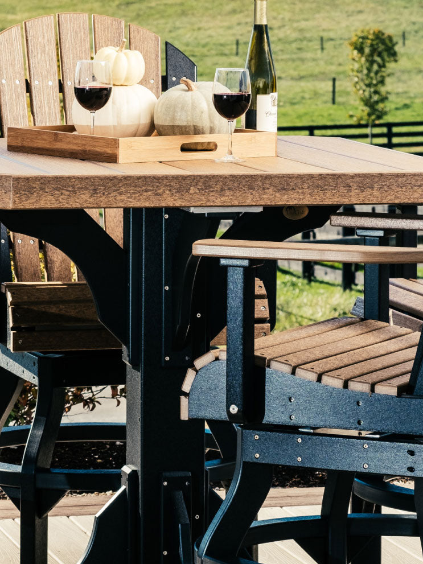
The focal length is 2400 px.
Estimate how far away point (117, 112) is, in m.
4.684
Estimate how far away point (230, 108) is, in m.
4.375
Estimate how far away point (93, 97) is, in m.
4.527
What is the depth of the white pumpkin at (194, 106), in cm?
463.3
